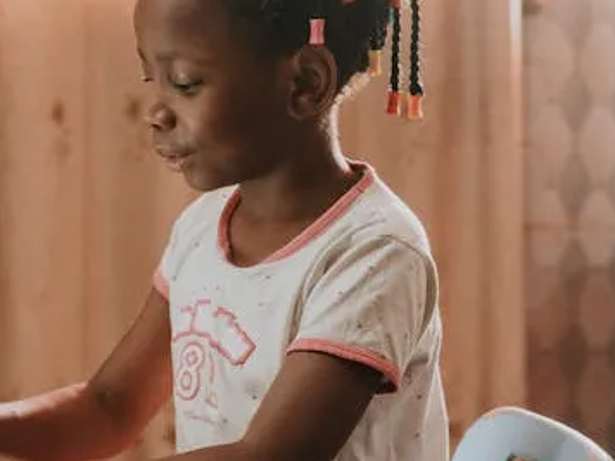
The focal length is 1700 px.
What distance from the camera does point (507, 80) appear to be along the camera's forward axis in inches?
124

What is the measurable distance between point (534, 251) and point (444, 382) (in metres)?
0.41

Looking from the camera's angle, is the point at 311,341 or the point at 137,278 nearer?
the point at 311,341

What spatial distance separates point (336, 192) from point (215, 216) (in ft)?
0.46

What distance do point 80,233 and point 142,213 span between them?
12 centimetres

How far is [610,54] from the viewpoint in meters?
3.40

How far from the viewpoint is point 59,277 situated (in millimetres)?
3105

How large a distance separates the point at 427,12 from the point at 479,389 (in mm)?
704

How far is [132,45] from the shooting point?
3.11 metres

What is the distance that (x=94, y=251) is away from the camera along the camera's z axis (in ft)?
10.3

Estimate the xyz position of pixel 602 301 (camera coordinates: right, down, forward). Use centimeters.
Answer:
(58, 14, 345)

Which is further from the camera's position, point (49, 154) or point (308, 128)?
point (49, 154)

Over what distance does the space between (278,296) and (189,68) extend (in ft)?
0.66

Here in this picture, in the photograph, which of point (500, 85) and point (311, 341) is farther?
point (500, 85)

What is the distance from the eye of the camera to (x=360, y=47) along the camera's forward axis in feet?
4.71

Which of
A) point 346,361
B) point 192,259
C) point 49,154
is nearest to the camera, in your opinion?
point 346,361

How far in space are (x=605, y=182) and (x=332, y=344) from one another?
7.32ft

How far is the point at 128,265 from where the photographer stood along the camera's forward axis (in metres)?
3.14

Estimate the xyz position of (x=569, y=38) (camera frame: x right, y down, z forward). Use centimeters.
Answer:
(51, -38, 339)

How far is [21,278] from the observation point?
3.10 meters

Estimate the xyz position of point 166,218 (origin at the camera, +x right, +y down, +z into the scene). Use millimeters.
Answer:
(-259, -22, 3124)

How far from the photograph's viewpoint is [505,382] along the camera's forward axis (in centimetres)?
320

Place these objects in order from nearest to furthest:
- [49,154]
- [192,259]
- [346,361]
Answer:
[346,361]
[192,259]
[49,154]
